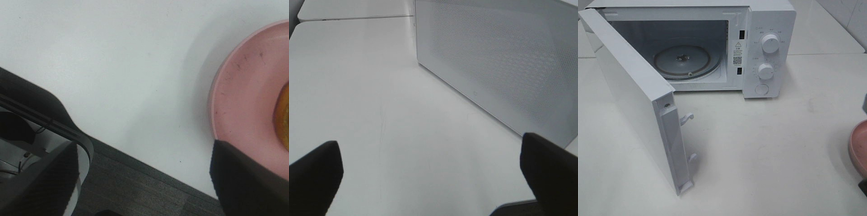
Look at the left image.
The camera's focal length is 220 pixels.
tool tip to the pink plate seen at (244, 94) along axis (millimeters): 153
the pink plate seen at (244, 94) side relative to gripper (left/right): right
